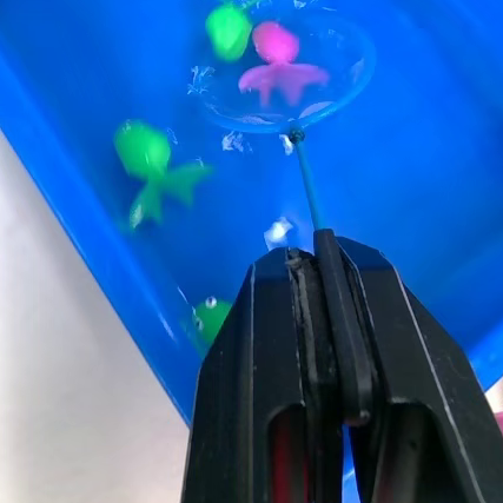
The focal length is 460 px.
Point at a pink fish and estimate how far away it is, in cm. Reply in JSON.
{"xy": [276, 44], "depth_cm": 17.9}
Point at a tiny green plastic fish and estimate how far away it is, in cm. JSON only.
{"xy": [229, 26], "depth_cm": 17.5}
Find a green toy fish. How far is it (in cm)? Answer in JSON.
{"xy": [143, 147], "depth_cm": 16.3}
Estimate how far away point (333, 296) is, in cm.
7.0
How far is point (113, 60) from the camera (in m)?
0.179
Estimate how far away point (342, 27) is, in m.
0.196
